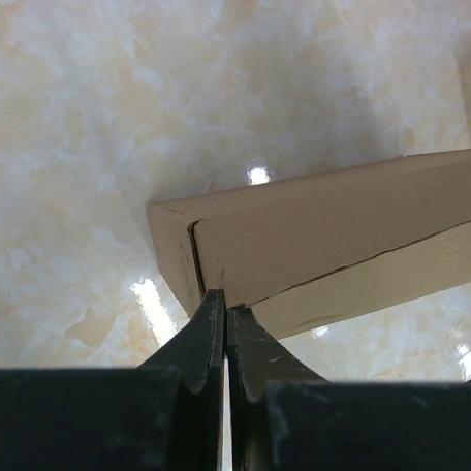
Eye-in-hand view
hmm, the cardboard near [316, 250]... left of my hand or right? right
